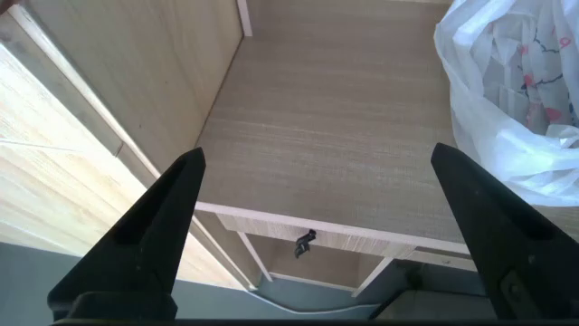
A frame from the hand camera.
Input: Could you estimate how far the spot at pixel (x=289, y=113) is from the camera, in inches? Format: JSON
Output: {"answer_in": 16.8}
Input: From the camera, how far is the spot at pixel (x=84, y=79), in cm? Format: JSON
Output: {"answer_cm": 21.0}
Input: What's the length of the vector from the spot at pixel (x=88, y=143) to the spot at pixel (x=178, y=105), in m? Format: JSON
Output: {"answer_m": 0.116}
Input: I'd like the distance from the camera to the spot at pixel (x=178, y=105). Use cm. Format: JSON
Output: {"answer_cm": 34.6}
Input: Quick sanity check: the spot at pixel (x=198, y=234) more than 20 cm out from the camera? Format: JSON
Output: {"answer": true}
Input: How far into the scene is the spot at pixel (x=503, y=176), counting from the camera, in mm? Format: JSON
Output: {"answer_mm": 305}
